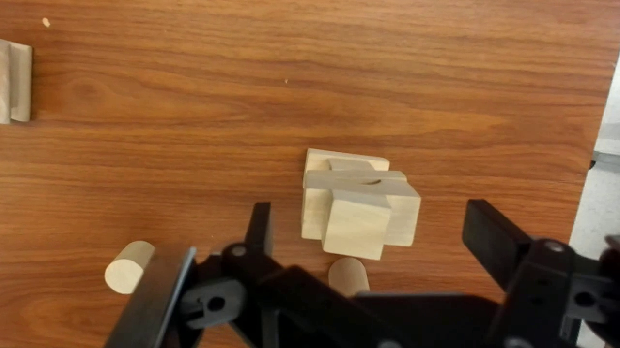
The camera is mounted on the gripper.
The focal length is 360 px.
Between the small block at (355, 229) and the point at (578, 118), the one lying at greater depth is the point at (578, 118).
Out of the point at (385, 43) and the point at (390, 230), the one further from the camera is the point at (385, 43).
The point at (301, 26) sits 25 centimeters from the camera.
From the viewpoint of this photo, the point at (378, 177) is 21 centimeters away.
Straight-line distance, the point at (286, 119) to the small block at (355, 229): 12 centimeters.
